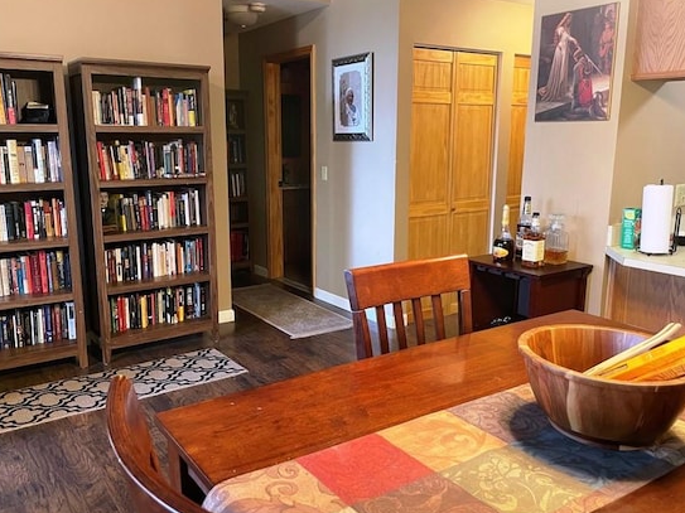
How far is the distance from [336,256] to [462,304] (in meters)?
2.99

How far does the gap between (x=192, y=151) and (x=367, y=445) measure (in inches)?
118

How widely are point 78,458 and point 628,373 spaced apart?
223 cm

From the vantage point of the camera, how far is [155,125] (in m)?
3.51

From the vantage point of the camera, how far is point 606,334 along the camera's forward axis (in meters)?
1.26

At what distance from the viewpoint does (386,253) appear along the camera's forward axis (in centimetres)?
420

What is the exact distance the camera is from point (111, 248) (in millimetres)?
3562

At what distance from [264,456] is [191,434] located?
0.56ft

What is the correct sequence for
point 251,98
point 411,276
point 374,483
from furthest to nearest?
1. point 251,98
2. point 411,276
3. point 374,483

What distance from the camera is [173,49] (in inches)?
149

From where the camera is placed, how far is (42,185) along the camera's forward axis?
3.14 m

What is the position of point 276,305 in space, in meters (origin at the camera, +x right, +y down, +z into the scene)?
(-0.53, 0.40, 4.80)

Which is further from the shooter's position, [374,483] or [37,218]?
[37,218]

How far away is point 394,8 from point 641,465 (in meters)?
3.48

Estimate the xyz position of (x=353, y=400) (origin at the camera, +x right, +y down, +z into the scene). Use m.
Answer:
(0.02, 0.30, 1.24)

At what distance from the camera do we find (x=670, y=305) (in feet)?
8.41

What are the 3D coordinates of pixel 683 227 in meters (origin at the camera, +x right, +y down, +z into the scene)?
(1.60, -0.14, 2.86)

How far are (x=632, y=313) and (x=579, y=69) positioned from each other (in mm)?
1135

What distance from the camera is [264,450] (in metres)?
1.03

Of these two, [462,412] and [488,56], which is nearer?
[462,412]

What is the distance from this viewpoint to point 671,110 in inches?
113

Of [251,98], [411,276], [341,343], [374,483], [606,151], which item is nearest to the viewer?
[374,483]

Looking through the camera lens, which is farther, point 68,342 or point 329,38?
point 329,38
